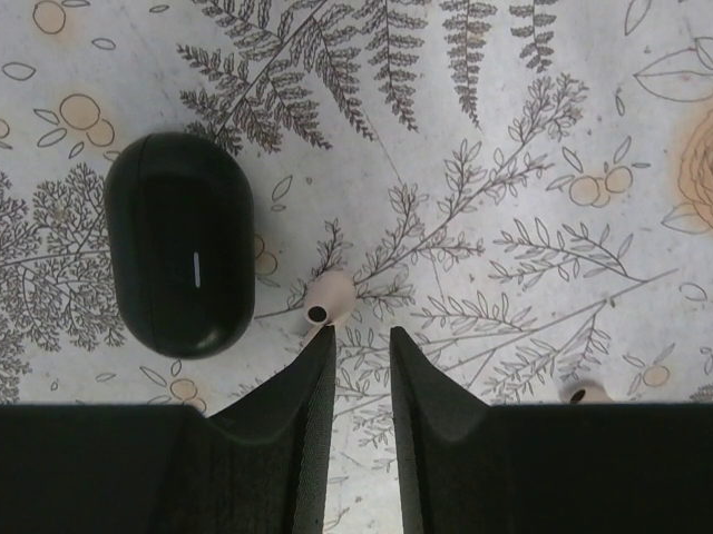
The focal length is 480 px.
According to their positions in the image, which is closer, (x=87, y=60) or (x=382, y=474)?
(x=87, y=60)

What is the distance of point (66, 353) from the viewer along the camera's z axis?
16.8 cm

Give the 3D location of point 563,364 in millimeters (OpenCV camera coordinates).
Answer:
(73, 34, 166)

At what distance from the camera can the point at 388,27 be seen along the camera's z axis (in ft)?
0.42

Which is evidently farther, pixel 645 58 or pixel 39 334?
pixel 39 334

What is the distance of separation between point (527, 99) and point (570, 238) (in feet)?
0.15

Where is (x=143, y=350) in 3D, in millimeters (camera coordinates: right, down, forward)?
(-74, 29, 167)

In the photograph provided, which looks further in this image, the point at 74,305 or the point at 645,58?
the point at 74,305

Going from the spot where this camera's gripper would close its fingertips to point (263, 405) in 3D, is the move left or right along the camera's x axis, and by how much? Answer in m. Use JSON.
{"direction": "left", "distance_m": 0.019}

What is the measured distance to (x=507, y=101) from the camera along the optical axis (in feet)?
0.44

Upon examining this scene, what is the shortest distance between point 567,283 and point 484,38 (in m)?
0.08

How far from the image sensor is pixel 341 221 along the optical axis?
14.8cm

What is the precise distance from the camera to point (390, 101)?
0.444 ft

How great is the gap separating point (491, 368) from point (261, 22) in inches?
5.14

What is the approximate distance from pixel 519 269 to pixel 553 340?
0.03m

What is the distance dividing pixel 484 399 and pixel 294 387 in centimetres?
10.1

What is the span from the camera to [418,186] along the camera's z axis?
0.472ft

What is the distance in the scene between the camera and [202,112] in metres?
0.14

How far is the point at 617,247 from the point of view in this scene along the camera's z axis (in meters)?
0.15

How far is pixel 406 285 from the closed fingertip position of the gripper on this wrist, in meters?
0.02

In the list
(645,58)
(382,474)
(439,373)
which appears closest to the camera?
(439,373)

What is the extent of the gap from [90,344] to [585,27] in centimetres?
18.3

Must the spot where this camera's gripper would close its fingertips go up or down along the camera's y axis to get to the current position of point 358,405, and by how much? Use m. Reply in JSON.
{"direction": "down", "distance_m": 0.030}

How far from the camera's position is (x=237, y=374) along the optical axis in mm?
170

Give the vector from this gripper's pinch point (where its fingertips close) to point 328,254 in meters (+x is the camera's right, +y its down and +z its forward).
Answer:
(-0.012, -0.024, 0.003)

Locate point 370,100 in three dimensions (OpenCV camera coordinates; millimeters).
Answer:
(4, -47, 135)

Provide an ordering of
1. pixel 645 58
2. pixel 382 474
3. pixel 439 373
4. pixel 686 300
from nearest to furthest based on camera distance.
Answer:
1. pixel 439 373
2. pixel 645 58
3. pixel 686 300
4. pixel 382 474
